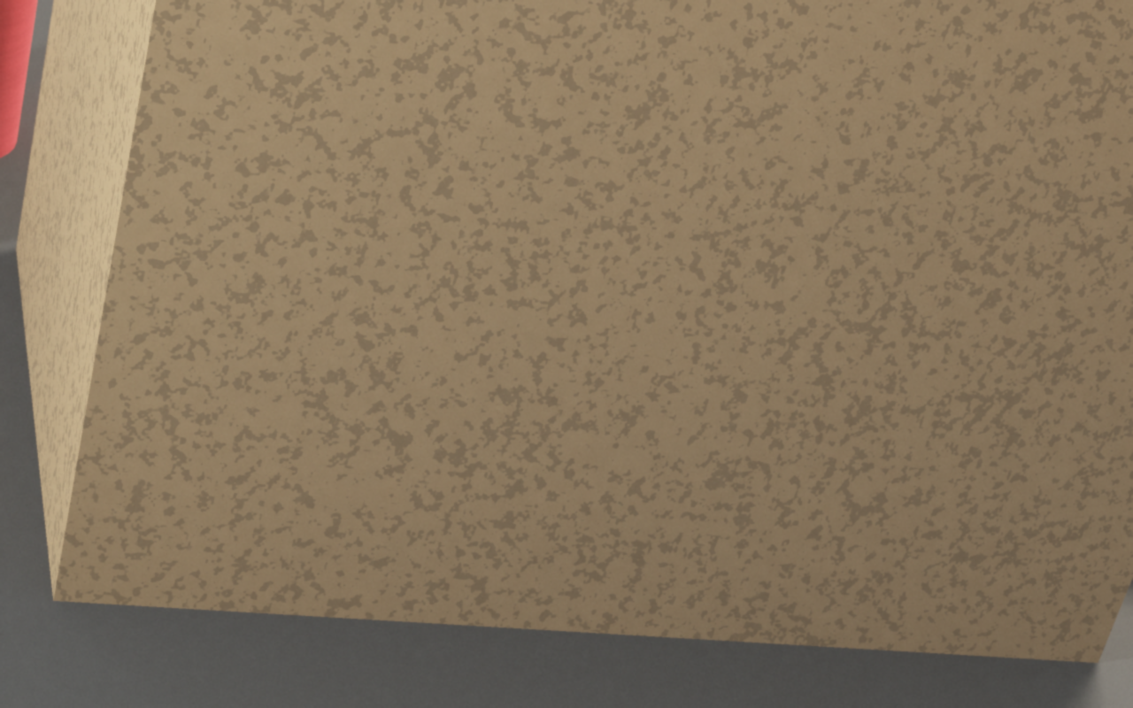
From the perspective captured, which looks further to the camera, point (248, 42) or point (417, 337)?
point (417, 337)

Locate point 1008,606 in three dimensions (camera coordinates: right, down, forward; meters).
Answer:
(0.125, 0.071, 0.663)

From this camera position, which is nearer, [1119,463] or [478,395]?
[478,395]

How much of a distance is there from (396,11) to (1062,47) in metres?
0.168

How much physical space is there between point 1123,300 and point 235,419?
0.773ft

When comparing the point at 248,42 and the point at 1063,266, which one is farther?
the point at 1063,266

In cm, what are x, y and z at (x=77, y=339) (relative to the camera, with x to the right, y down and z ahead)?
(-12.3, -0.4, 58.9)

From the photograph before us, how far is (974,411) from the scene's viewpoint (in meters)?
0.627

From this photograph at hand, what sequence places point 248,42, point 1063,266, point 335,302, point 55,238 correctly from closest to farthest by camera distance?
point 248,42, point 335,302, point 1063,266, point 55,238

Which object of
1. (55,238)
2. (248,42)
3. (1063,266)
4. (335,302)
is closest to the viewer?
(248,42)

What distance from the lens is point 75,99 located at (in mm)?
640

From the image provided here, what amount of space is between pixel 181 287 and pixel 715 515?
15.9cm

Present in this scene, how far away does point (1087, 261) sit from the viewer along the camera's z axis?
61.3 centimetres

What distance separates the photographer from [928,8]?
1.854 feet

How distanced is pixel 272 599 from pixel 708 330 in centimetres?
13.1

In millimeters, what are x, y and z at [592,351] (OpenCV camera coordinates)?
(7, -1, 588)

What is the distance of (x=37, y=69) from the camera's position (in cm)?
89.3

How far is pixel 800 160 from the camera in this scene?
1.892 feet

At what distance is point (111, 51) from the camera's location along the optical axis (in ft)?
1.902

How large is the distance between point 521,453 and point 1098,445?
0.164 m

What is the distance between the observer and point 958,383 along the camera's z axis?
0.621 metres

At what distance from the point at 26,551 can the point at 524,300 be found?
0.145 metres

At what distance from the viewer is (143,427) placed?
1.862ft
